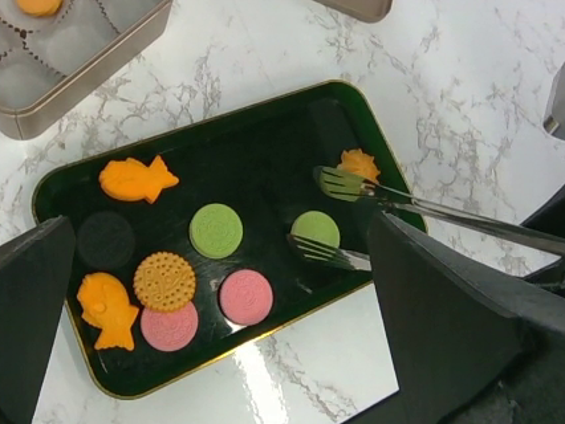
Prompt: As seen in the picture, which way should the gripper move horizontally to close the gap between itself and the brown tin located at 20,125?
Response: left

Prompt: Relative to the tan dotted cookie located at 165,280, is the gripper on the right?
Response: yes

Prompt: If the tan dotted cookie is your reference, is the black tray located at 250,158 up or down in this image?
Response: up

